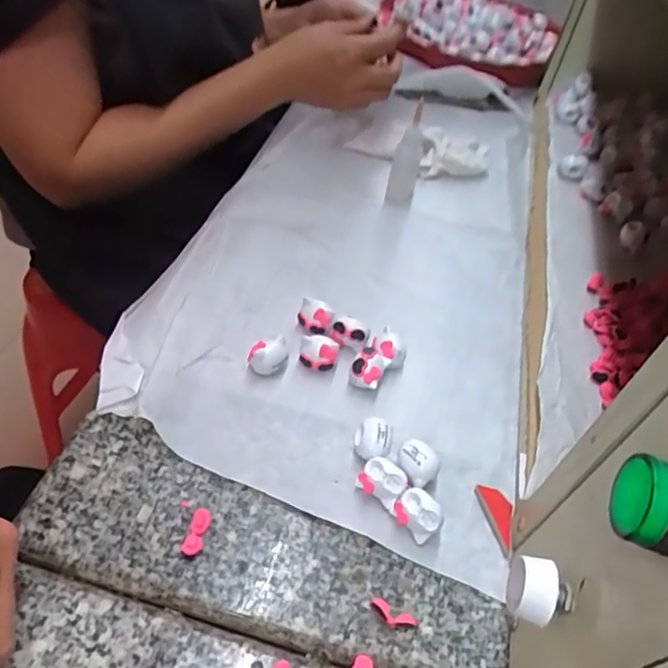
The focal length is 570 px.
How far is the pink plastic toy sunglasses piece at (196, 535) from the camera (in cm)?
30.3
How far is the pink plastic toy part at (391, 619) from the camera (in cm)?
28.7
